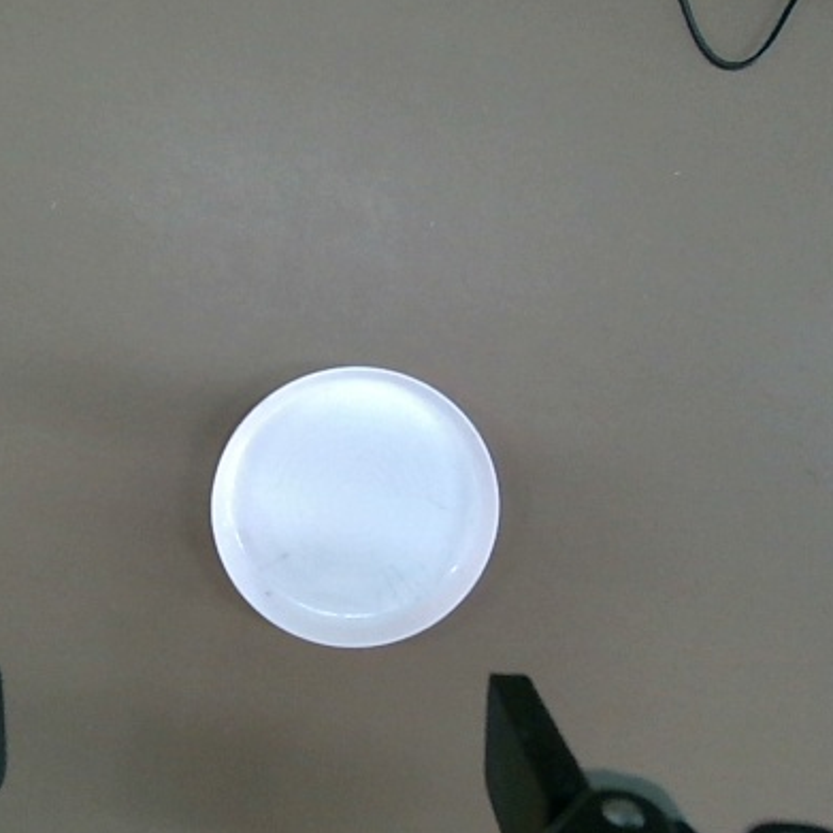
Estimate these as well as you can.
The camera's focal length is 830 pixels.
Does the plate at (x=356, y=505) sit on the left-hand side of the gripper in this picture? no
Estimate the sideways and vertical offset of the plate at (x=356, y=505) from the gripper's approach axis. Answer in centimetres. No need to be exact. 5 centimetres to the right; 6 centimetres down
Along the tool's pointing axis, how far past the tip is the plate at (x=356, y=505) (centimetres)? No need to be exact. 37 centimetres
